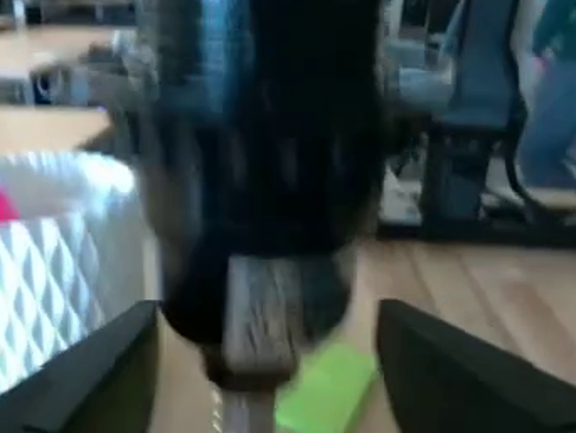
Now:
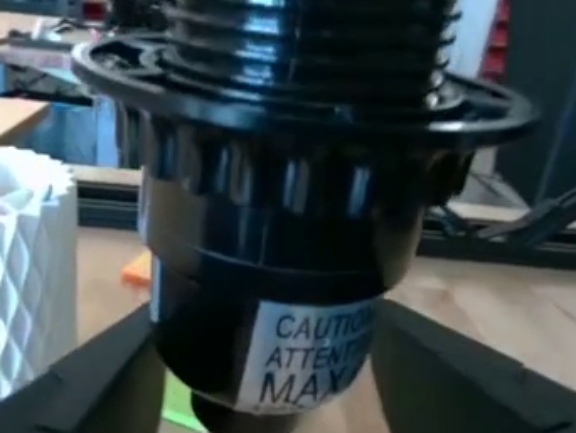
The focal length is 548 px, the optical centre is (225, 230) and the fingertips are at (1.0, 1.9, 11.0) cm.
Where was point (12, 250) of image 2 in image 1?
[82, 244]
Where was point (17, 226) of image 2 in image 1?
[85, 222]
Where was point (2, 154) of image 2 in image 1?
[74, 159]
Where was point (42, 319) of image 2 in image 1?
[111, 309]
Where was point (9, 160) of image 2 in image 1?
[80, 164]
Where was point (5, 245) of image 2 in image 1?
[76, 239]
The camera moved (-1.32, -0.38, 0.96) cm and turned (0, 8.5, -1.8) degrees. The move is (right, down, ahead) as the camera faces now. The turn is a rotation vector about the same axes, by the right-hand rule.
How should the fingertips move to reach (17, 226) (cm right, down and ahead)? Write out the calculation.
Same point in image 1: (85, 222)
Lens distortion: small
With the camera's turn undone = (85, 222) rotated by (0, -8.5, 1.8) degrees = (-5, 216)
Shift in x = -5 - 17 = -22 px
Pixels from centre = -5 - 225 = -230 px
Depth = (focal length * move right - pixels from centre * move ahead) / shift = (548 * (-1.32) - (-230) * 0.96) / (-22) = (-723.36 - (-220.8)) / (-22) = -502.56 / (-22) = 22.8 cm
Right of the camera = (x - centre x) * depth / focal length = (17 - 225) * 22.8 / 548 = -8.7 cm
Down from the camera = (y - centre y) * depth / focal length = (226 - 230) * 22.8 / 548 = -0.2 cm
Offset = (right, down, depth) - fingertips = (-8.7, -0.2, 22.8) - (1.0, 1.9, 11.0) = (-9.7, -2.1, 11.8) cm
Between the fingers? no
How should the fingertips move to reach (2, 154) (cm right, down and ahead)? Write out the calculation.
Same point in image 1: (74, 159)
Lens distortion: small
With the camera's turn undone = (74, 159) rotated by (0, -8.5, 1.8) degrees = (-15, 149)
Shift in x = -15 - 2 = -17 px
Pixels from centre = -15 - 225 = -240 px
Depth = (focal length * move right - pixels from centre * move ahead) / shift = (548 * (-1.32) - (-240) * 0.96) / (-17) = (-723.36 - (-230.4)) / (-17) = -492.96 / (-17) = 29.0 cm
Right of the camera = (x - centre x) * depth / focal length = (2 - 225) * 29.0 / 548 = -11.8 cm
Down from the camera = (y - centre y) * depth / focal length = (154 - 230) * 29.0 / 548 = -4.0 cm
Offset = (right, down, depth) - fingertips = (-11.8, -4.0, 29.0) - (1.0, 1.9, 11.0) = (-12.8, -5.9, 18.0) cm
Between the fingers? no
